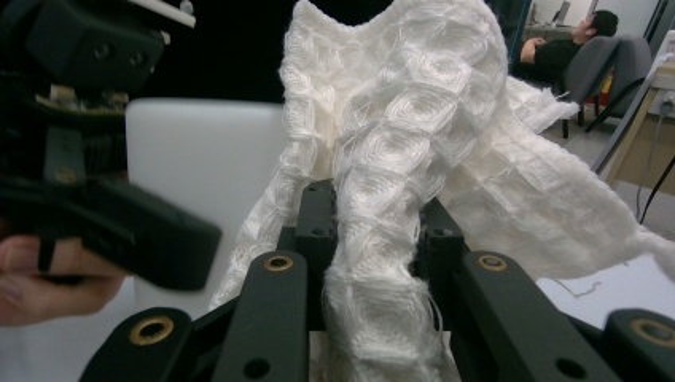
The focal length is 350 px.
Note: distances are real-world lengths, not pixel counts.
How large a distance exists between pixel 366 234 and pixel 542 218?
0.063 metres

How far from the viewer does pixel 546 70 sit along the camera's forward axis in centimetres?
289.1

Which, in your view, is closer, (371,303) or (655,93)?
(371,303)

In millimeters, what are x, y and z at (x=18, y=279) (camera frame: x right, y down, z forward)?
(-142, 40, 154)

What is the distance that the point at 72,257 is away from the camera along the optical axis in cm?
15.2

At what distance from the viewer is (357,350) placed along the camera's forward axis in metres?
0.073

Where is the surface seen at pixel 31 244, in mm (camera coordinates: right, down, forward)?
(-131, 23, 147)

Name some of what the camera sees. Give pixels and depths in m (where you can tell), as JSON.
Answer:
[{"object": "cup", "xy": [207, 183]}, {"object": "quilted cloth", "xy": [398, 159], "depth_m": 0.084}]

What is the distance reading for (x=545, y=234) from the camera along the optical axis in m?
0.106

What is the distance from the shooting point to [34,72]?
0.132 metres

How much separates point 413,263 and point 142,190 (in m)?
0.082

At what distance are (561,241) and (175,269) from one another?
0.117m

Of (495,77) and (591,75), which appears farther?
(591,75)

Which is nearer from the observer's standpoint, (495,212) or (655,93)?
(495,212)

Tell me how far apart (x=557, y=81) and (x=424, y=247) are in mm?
3461

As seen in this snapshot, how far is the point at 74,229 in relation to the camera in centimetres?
9.9

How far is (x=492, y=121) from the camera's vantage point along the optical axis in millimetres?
112

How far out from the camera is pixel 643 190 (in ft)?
4.282
